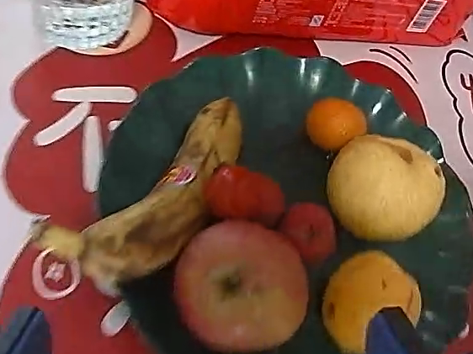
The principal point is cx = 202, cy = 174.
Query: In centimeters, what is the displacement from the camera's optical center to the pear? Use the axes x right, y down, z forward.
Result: [9.9, 0.2, 27.1]
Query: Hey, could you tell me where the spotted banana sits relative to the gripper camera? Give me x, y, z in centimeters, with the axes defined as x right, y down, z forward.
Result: [-1.6, 0.5, 26.4]
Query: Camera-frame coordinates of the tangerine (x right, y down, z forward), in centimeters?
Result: [8.4, -3.7, 31.5]
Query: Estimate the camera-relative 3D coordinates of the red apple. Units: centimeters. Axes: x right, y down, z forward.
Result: [1.7, 4.6, 22.9]
